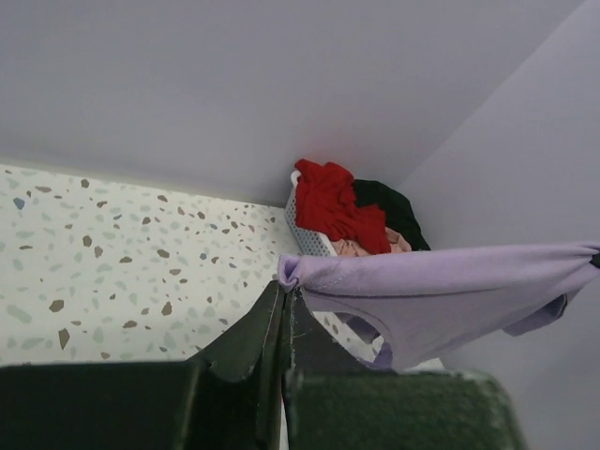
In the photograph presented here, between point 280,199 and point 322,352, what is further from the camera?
point 280,199

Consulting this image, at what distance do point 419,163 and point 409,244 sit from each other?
0.242 meters

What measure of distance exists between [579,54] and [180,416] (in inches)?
39.62

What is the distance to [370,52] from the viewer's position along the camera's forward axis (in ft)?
2.198

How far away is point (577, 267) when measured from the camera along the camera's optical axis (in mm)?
249

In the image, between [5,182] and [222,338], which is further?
[5,182]

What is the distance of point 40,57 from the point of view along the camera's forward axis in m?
0.484

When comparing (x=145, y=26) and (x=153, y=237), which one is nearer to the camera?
(x=145, y=26)

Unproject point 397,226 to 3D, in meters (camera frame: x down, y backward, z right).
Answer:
(-0.004, -0.942, 0.237)

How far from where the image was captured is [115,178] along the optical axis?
64.8 centimetres

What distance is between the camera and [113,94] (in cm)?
55.6

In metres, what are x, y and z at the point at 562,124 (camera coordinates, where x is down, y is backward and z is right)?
(-0.221, -0.769, 0.547)

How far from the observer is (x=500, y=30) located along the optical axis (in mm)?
741

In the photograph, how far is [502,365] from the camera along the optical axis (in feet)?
2.650

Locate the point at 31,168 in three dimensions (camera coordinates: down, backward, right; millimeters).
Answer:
(-93, -563, -428)

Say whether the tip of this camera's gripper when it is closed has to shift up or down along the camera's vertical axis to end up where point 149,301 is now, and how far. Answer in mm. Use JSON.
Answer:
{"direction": "down", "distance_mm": 84}

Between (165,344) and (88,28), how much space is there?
0.438 metres

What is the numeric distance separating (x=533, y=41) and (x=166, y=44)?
774 mm

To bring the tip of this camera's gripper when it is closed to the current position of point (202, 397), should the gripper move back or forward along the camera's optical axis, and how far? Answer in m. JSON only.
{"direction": "back", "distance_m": 0.110}

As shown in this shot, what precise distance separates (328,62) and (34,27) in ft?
1.421

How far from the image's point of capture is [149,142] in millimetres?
645

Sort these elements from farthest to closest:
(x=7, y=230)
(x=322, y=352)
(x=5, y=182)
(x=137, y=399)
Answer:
1. (x=5, y=182)
2. (x=7, y=230)
3. (x=322, y=352)
4. (x=137, y=399)

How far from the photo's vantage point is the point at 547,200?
77.8 cm

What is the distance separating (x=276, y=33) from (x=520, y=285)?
0.519 meters

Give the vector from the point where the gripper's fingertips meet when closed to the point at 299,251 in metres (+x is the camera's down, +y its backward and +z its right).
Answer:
(0.028, -0.667, -0.006)

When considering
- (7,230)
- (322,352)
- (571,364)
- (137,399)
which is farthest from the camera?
(571,364)

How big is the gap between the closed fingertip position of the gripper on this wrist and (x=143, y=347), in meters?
0.427
